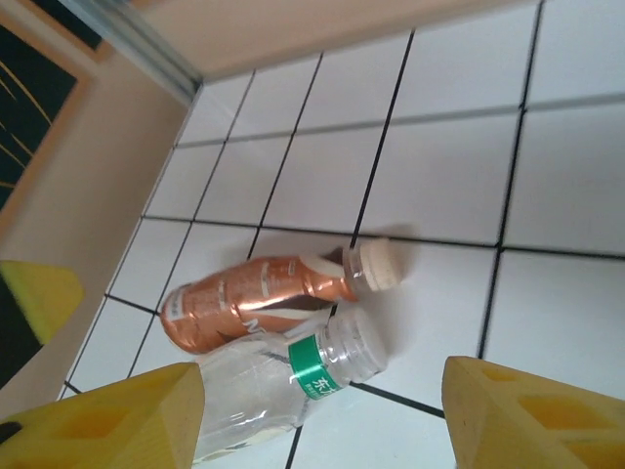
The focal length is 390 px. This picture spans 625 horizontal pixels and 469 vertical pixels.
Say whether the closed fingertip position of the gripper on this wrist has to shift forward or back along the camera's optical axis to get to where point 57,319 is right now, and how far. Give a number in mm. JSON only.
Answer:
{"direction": "forward", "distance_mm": 56}

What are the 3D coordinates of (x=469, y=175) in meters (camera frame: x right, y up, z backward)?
(0.105, 0.042, -0.257)

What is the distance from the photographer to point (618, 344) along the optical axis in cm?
18.1

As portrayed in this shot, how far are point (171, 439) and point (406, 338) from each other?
7.24 inches

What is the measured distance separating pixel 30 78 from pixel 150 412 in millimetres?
516

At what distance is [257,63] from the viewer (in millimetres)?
469

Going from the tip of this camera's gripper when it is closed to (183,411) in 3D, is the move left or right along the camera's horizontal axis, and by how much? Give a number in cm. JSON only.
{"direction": "left", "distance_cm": 2.9}

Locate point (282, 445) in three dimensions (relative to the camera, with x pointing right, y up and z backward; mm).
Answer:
(-19, -135, -251)

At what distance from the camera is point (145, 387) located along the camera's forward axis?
3.03 inches

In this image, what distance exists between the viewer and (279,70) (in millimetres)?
433

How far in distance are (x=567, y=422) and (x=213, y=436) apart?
0.198 m

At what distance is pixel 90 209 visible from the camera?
1.590 feet

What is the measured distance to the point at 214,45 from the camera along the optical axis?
0.498 m

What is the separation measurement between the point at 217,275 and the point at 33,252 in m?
0.309

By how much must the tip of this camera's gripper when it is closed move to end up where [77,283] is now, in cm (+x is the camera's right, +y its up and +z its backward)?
(-10.6, 1.4, -7.7)

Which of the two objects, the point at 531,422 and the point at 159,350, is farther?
the point at 159,350

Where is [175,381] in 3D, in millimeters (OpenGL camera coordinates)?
(-28, -29, -79)

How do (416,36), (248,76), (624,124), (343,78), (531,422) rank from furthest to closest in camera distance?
(248,76), (343,78), (416,36), (624,124), (531,422)

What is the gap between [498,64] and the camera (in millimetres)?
279

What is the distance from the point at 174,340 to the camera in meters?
0.264

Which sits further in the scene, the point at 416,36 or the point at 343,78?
the point at 343,78

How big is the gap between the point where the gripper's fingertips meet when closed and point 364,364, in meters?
0.125

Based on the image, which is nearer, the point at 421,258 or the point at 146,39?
the point at 421,258

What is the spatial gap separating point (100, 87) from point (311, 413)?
482 mm

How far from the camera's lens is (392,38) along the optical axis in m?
0.353

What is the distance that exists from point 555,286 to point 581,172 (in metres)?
0.070

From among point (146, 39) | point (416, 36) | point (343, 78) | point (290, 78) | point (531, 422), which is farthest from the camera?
point (146, 39)
